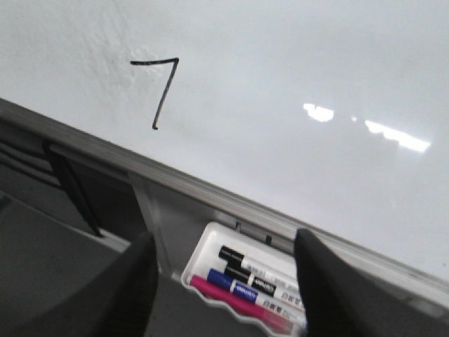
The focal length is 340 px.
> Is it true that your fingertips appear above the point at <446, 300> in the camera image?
yes
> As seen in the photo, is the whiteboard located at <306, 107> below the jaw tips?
no
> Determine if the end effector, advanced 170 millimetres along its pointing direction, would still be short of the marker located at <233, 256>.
yes
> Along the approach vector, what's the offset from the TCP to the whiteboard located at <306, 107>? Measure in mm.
162
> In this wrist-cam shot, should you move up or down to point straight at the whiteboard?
up
